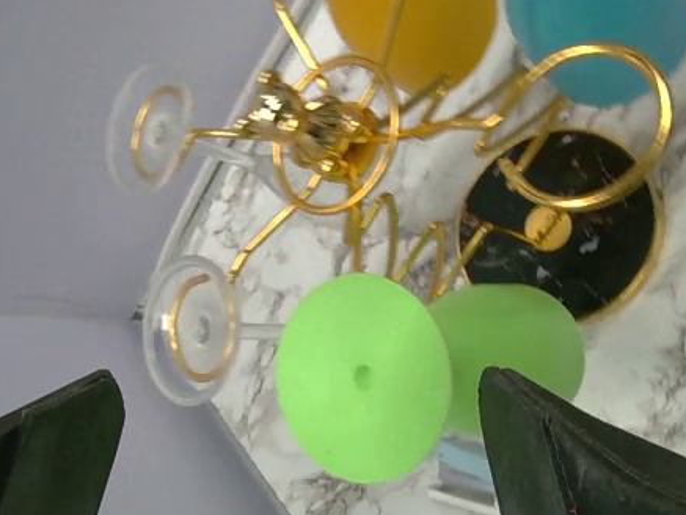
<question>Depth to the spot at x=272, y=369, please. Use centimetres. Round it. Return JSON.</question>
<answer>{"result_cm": 66}</answer>
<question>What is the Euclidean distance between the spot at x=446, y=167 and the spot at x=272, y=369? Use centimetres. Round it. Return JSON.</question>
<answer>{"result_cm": 28}</answer>
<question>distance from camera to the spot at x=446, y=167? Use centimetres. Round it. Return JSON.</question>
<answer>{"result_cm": 56}</answer>
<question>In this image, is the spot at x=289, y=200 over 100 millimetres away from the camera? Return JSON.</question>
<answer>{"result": true}</answer>
